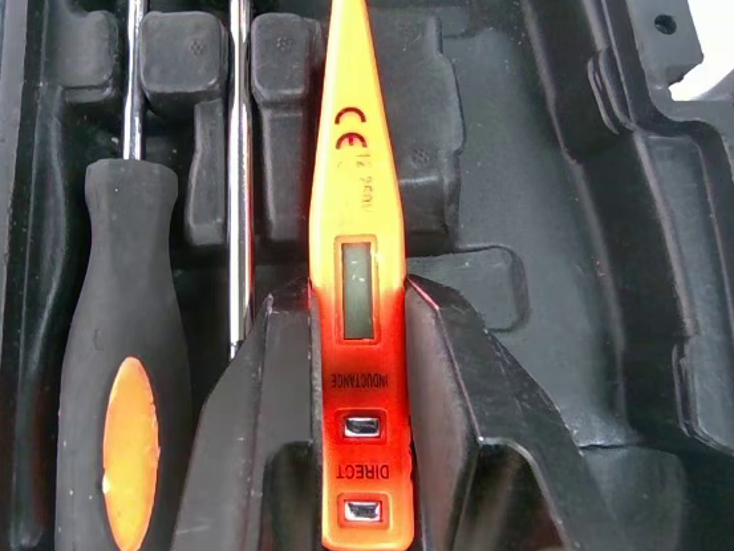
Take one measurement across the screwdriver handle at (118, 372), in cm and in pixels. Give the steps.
Actual size ≈ 2.1 cm
Endpoints: (62, 370), (187, 375)
Apparent size = √((187 − 62)² + (375 − 370)²) = 125 px
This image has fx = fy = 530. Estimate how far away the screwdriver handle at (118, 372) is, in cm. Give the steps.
Distance from the camera = focal length × actual size / apparent size = 530 × 2.1 / 125 = 8.9 cm
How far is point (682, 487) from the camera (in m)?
0.101
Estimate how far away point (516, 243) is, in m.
0.119
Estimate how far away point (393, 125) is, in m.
0.104
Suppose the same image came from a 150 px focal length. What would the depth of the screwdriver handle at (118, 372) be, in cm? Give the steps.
Distance from the camera = focal length × actual size / apparent size = 150 × 2.1 / 125 = 2.5 cm
